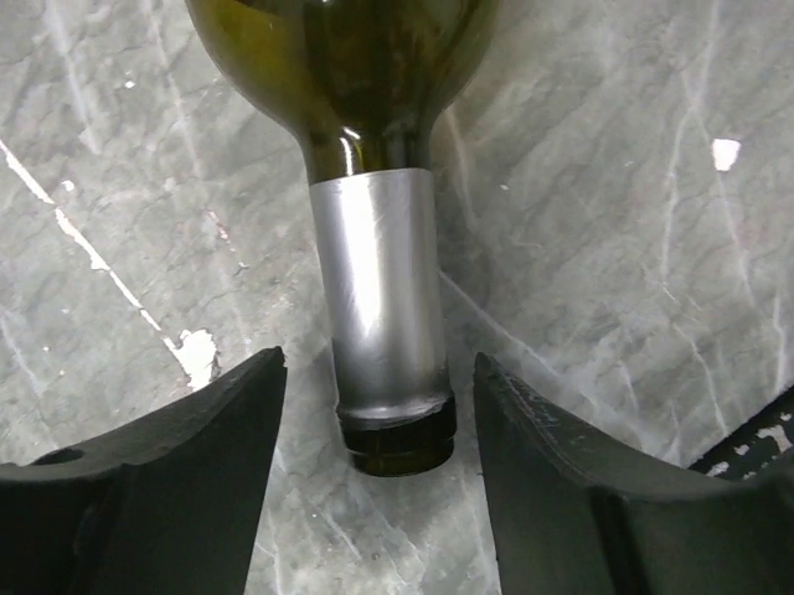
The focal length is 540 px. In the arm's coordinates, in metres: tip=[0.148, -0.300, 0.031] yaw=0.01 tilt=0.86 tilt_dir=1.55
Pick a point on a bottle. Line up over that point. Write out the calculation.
Bottle: at (352, 67)
Spot straight below the gripper: (378, 363)
Error right in the picture ≈ -0.005 m
Error up in the picture ≈ 0.067 m
Picture right, in the arm's axes = (cos(yaw), sin(yaw)) = (cos(0.01), sin(0.01)) = (1.000, 0.010)
Picture up, in the arm's axes = (-sin(yaw), cos(yaw)) = (-0.010, 1.000)
Move = error right × picture right + error up × picture up = -0.005 × (1.000, 0.010) + 0.067 × (-0.010, 1.000) = (-0.006, 0.067) m
Target = tip + move = (0.148, -0.300) + (-0.006, 0.067) = (0.142, -0.233) m
Distance to move = √((-0.006)² + 0.067²) = 0.067 m
Lined up already (within 0.02 m)? 0.067 ≥ 0.02, so no
